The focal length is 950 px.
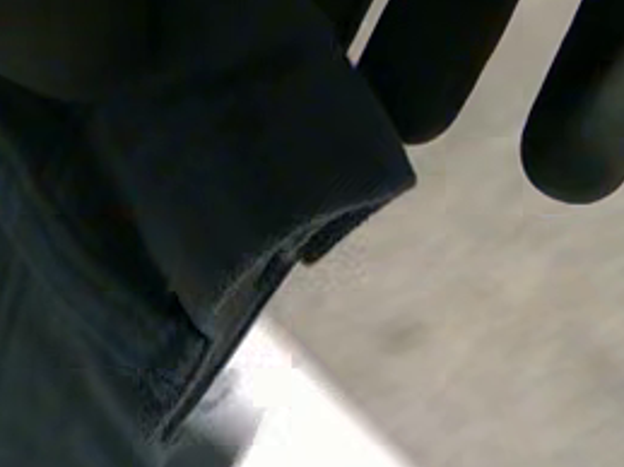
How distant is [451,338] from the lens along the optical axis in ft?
2.350

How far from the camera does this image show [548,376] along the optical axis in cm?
69.6

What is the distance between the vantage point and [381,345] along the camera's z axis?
734 millimetres

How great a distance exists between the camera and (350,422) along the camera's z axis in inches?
27.63

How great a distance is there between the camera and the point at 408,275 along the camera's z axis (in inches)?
28.39

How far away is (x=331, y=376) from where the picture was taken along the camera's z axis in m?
0.746

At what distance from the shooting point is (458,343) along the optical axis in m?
0.715
